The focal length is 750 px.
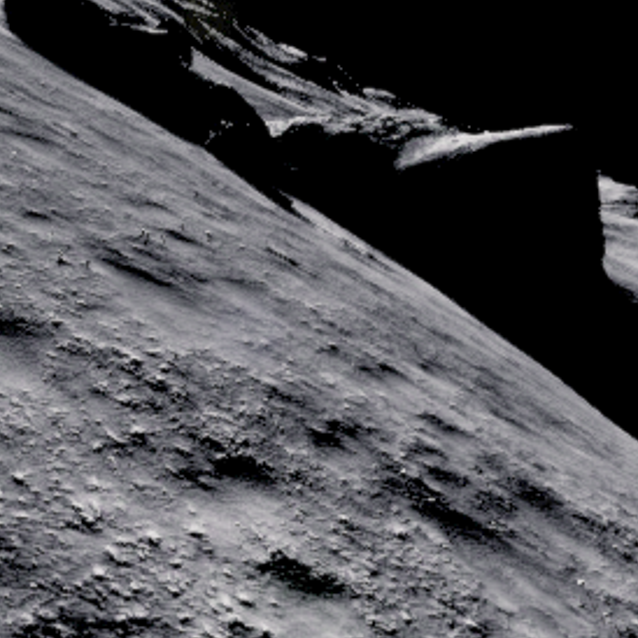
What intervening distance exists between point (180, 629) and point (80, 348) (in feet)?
8.81

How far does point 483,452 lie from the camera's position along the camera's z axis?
918cm

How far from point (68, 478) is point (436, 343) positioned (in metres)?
8.56

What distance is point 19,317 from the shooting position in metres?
6.26

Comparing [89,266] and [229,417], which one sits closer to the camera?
[229,417]

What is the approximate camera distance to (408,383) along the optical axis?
9.90m

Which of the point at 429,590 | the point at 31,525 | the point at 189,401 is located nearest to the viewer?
the point at 31,525

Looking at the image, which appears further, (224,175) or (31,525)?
(224,175)

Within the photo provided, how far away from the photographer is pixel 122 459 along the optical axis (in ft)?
17.8

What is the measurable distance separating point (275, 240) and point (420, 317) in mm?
2861

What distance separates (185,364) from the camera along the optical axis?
710 cm

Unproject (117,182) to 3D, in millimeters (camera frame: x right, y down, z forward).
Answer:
(-3100, -2081, 10940)

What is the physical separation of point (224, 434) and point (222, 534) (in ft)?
3.96

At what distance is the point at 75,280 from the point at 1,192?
6.47 ft

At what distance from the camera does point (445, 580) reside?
6428 millimetres

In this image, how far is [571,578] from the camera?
7.65 metres

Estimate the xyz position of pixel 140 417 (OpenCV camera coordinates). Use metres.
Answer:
(-1.42, 0.72, 5.98)

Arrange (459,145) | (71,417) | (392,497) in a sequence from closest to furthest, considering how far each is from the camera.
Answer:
(71,417), (392,497), (459,145)

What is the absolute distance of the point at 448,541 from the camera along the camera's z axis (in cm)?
700

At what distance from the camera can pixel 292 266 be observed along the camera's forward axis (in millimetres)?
11980

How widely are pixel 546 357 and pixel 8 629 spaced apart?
17.8m

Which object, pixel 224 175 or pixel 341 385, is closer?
pixel 341 385

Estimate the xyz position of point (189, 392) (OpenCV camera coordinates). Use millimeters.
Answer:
(-1166, 589, 6721)
